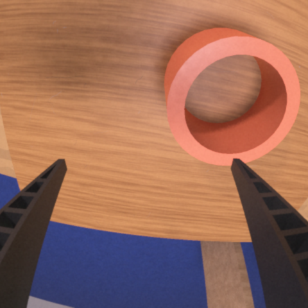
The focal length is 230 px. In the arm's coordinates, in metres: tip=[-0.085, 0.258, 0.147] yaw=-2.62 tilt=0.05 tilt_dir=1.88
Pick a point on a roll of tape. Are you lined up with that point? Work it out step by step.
Roll of tape: at (246, 128)
Where the gripper would land: (150, 104)
Gap right in the image ≈ 0.083 m
Gap up in the image ≈ -0.011 m
Image right, in the arm's axes = (cos(yaw), sin(yaw)) = (cos(-2.62), sin(-2.62)) = (-0.867, -0.498)
Image up, in the arm's axes = (-sin(yaw), cos(yaw)) = (0.498, -0.867)
Move = gap right × image right + gap up × image up = 0.083 × (-0.867, -0.498) + (-0.011) × (0.498, -0.867) = (-0.077, -0.032) m
New position = tip + move = (-0.085, 0.258) + (-0.077, -0.032) = (-0.162, 0.226) m
Length of the move = √((-0.077)² + (-0.032)²) = 0.083 m
Lined up (within 0.02 m)? 0.083 ≥ 0.02, so no
